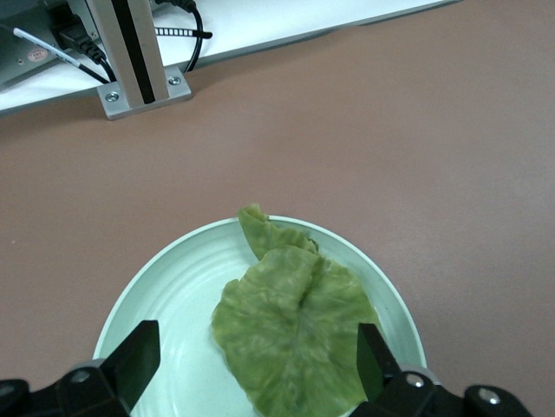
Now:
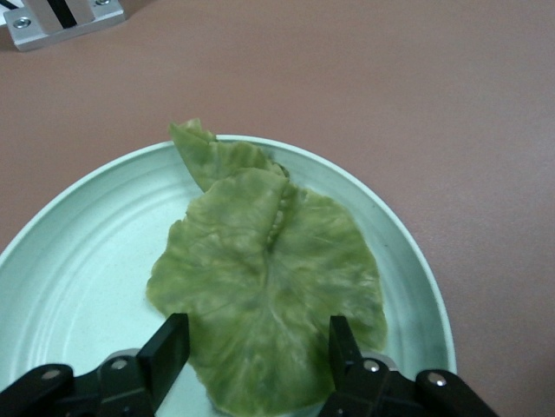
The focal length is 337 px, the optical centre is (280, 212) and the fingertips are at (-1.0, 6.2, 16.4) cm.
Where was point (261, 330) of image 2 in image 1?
[293, 365]
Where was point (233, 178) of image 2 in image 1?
[280, 251]
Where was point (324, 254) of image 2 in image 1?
[339, 310]
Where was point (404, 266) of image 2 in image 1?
[398, 325]
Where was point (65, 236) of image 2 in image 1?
[154, 285]
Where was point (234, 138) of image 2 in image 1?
[282, 219]
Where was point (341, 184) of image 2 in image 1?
[356, 260]
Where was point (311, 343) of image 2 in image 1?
[330, 375]
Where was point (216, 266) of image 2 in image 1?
[261, 315]
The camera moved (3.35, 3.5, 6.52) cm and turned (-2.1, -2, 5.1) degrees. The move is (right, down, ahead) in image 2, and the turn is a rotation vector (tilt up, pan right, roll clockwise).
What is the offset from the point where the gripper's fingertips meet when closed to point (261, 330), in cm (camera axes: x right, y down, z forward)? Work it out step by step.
In image 1: (293, 365)
Lens distortion: small
Corrected for the turn = (293, 365) rotated by (2.1, 2, -5.1) degrees = (317, 348)
Disparity in x = 317 - 261 = 56 px
Pixels from centre = 317 - 280 = 37 px
Depth = (focal length * move right - pixels from centre * move ahead) / disparity = (337 * 3.35 - 37 * 6.52) / 56 = (1128.95 - 241.24) / 56 = 887.71 / 56 = 15.9 cm
Right of the camera = (x - centre x) * depth / focal length = (261 - 280) * 15.9 / 337 = -0.9 cm
Down from the camera = (y - centre y) * depth / focal length = (330 - 212) * 15.9 / 337 = 5.6 cm
From the fingertips = (right, down, depth) - fingertips = (-0.9, 5.6, 15.9) - (-1.0, 6.2, 16.4) = (0.1, -0.6, -0.5) cm
Between the fingers? yes
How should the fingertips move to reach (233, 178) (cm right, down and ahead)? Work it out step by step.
In image 1: (280, 251)
Lens distortion: small
Corrected for the turn = (280, 251) rotated by (2.1, 2, -5.1) degrees = (295, 238)
Disparity in x = 295 - 233 = 62 px
Pixels from centre = 295 - 280 = 15 px
Depth = (focal length * move right - pixels from centre * move ahead) / disparity = (337 * 3.35 - 15 * 6.52) / 62 = (1128.95 - 97.8) / 62 = 1031.15 / 62 = 16.6 cm
Right of the camera = (x - centre x) * depth / focal length = (233 - 280) * 16.6 / 337 = -2.3 cm
Down from the camera = (y - centre y) * depth / focal length = (178 - 212) * 16.6 / 337 = -1.7 cm
From the fingertips = (right, down, depth) - fingertips = (-2.3, -1.7, 16.6) - (-1.0, 6.2, 16.4) = (-1.3, -7.9, 0.2) cm
Between the fingers? no
